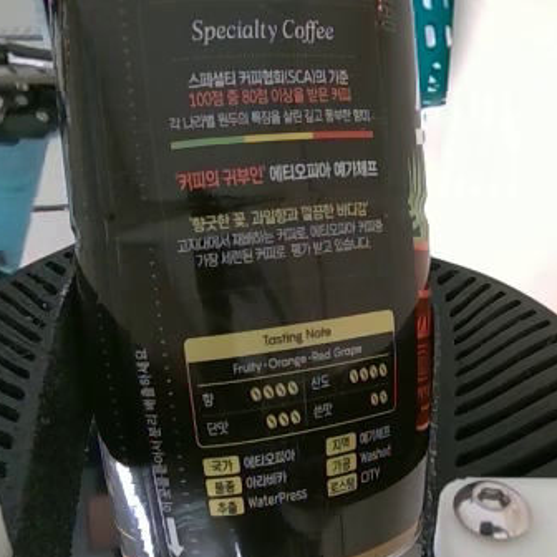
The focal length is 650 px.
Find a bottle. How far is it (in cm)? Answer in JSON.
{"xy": [259, 209], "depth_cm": 9.0}
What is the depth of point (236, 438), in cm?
9.3
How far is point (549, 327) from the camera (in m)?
0.097
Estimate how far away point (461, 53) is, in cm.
49.2
